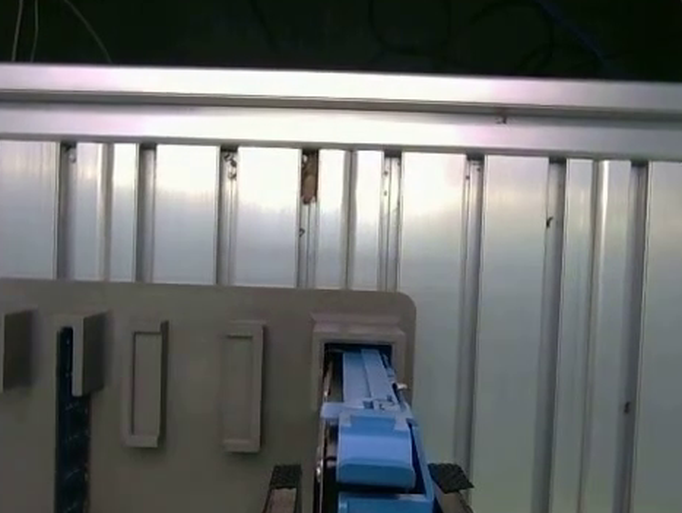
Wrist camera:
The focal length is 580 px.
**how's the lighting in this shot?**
the metal is bright and reflective, while the background at the top is very dark.

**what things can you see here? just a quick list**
blue plastic part, grey-brown slotted plate, gripper fingers, grooved metal surface, thin cables

**What depth does the camera see the point located at (376, 494) at (centimetres)? Just the number.**
13

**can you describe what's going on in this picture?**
a blue plastic part is at a rectangular socket on a grey-brown plate, with dark-tipped gripper fingers on either side of it. the plate rests on a shiny metal surface with long grooves. past the edge of the metal it's dark, with a few thin cables showing.

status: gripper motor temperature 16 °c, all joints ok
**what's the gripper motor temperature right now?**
the gripper motor is at 16 °c.

